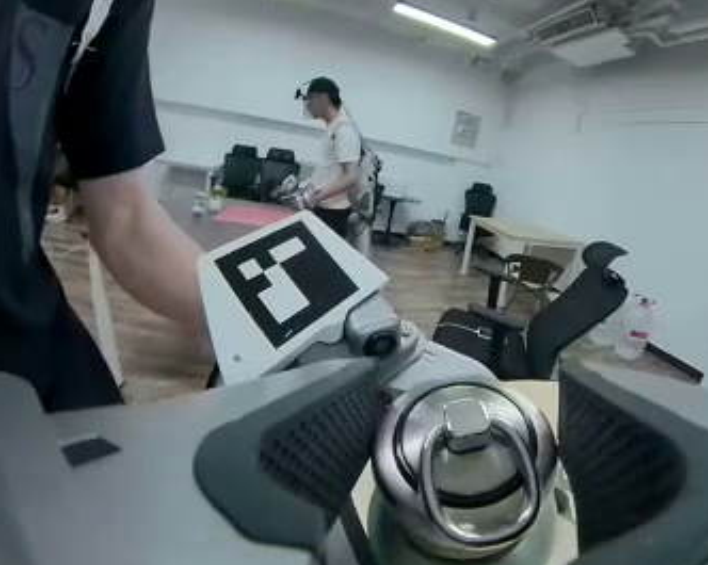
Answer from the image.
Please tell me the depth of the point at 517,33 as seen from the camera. 2.50 m.
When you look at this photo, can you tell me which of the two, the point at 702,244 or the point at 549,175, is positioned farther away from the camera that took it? The point at 549,175.
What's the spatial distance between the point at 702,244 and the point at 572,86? 2.53 m.
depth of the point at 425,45 3.81 m.
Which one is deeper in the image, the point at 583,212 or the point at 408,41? The point at 408,41.
